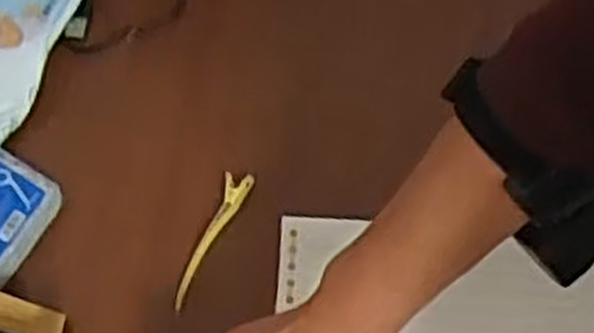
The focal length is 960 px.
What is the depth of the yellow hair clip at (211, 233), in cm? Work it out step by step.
Opposite edges: (234, 176), (177, 313)
Physical size: about 8.4 cm
Size in the image = sqrt((234 - 177)^2 + (313 - 176)^2) = 148 px
Depth = focal length * physical size / size in the image = 960 * 8.4 / 148 = 54.5 cm
